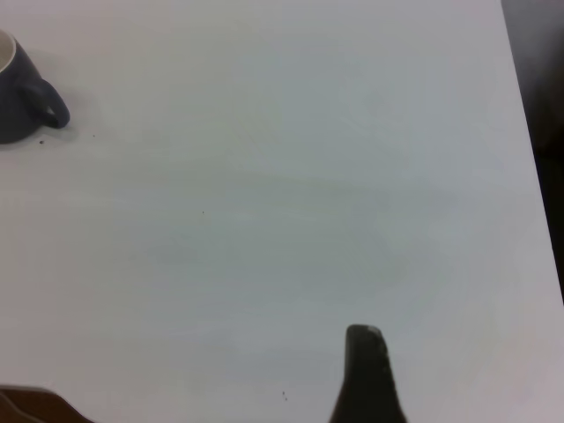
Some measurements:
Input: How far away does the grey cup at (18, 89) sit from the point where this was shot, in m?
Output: Close to 0.504 metres.
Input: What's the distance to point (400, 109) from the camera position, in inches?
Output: Point (400, 109) sits about 23.6 inches away.
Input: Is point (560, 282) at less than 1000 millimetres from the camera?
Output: Yes.
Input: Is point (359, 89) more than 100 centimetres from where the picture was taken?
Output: No.
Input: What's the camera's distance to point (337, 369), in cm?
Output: Point (337, 369) sits about 45.8 centimetres away.
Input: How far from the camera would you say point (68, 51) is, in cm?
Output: That's 62.2 centimetres.
